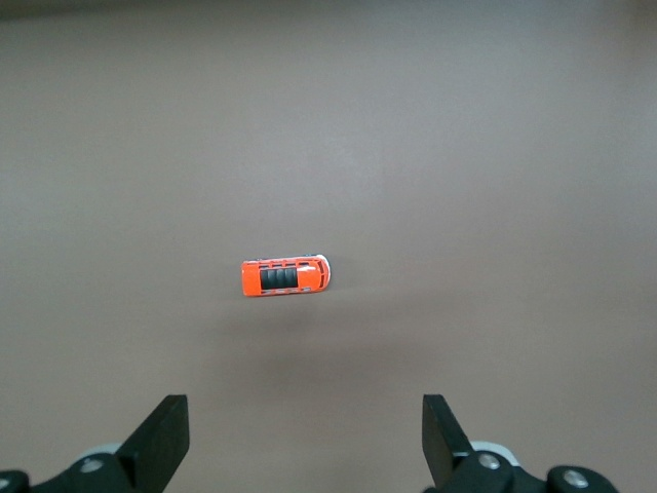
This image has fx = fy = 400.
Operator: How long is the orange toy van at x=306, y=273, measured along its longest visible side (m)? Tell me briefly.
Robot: I'd guess 0.118 m.
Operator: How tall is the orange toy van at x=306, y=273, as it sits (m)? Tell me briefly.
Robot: I'd say 0.043 m.
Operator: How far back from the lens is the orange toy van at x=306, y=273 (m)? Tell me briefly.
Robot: Roughly 0.543 m from the viewpoint.
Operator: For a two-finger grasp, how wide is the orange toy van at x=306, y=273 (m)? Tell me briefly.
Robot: It's about 0.049 m across.
